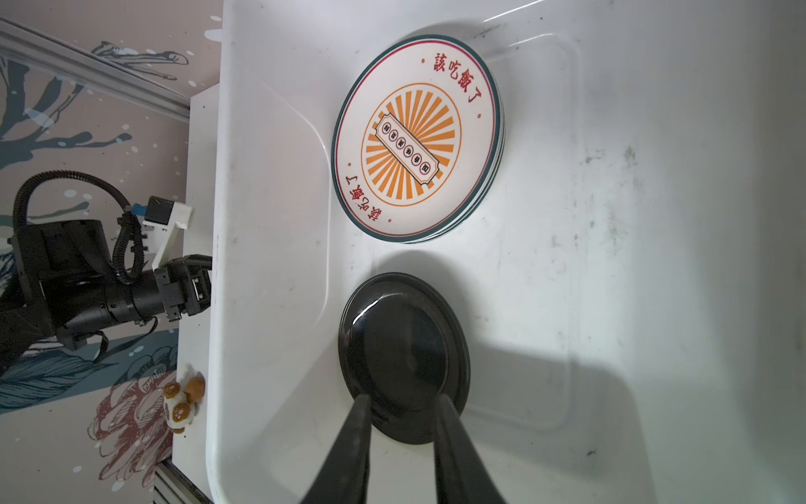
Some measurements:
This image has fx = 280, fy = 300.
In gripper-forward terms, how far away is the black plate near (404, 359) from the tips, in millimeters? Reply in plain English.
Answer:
The axial distance from the jaws to the black plate near (404, 359) is 146 millimeters.
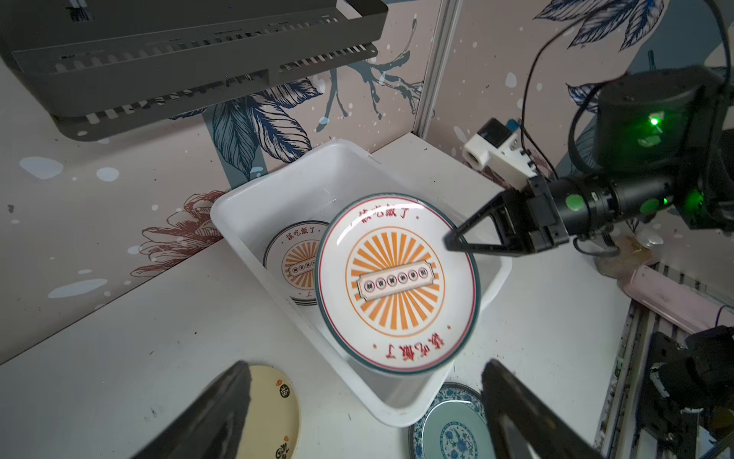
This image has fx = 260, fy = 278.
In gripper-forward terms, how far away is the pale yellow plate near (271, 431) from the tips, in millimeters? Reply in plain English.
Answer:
The axial distance from the jaws to the pale yellow plate near (271, 431) is 146 millimeters.
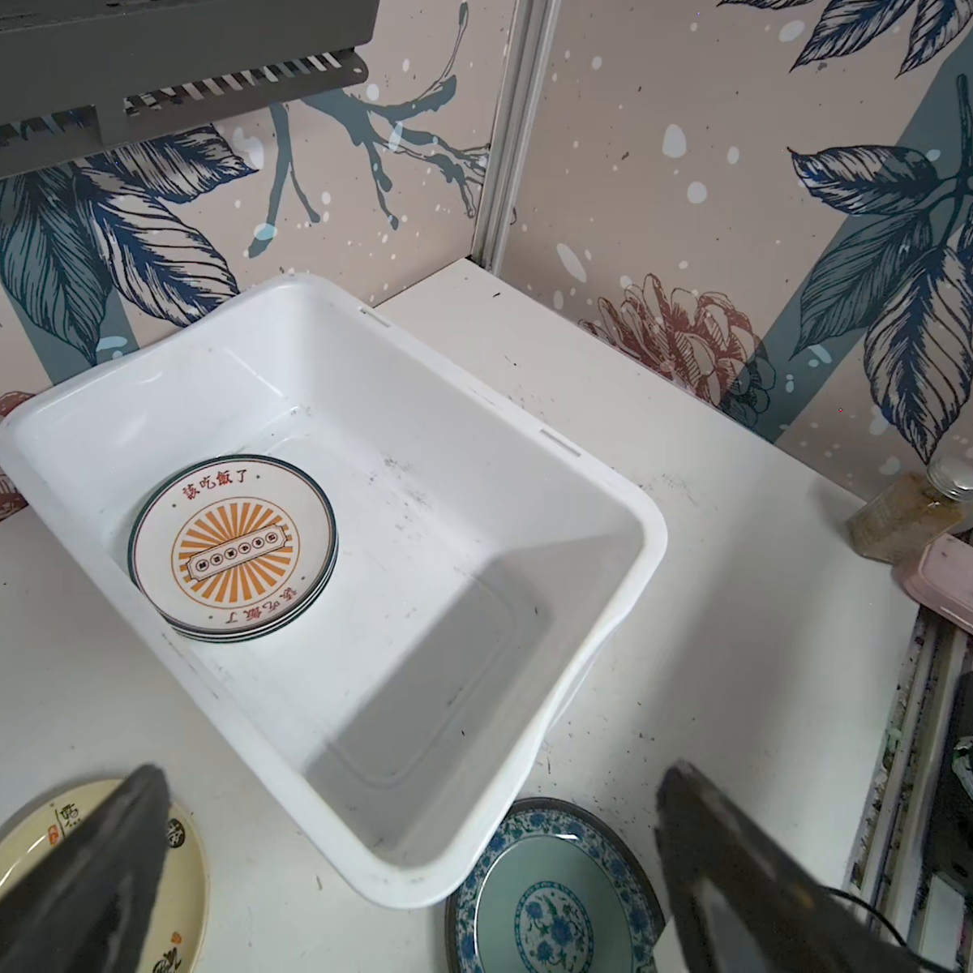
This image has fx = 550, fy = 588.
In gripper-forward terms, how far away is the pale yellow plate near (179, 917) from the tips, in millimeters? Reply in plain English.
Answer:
The axial distance from the jaws to the pale yellow plate near (179, 917) is 138 millimeters.
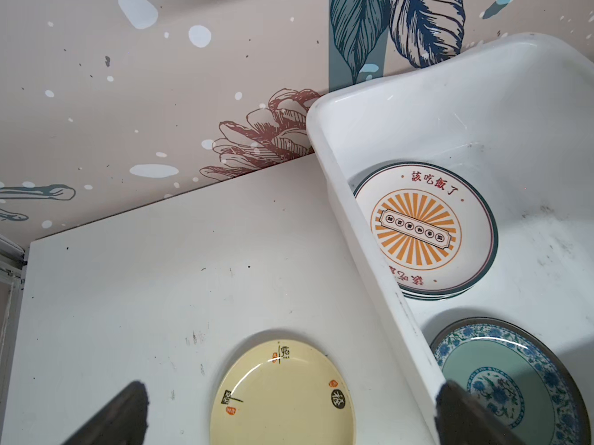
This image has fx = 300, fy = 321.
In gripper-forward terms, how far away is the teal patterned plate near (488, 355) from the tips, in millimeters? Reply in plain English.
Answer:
The axial distance from the jaws to the teal patterned plate near (488, 355) is 172 millimeters.
